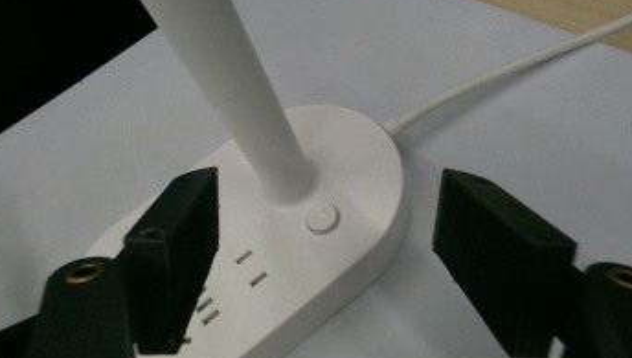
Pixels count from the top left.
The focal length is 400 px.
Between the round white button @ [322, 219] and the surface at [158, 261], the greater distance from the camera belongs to the round white button @ [322, 219].
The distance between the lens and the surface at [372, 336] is 170 millimeters.
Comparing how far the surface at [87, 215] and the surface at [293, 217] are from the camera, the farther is the surface at [87, 215].
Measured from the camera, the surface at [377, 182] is 175 millimeters away.
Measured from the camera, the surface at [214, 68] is 117 millimeters away.
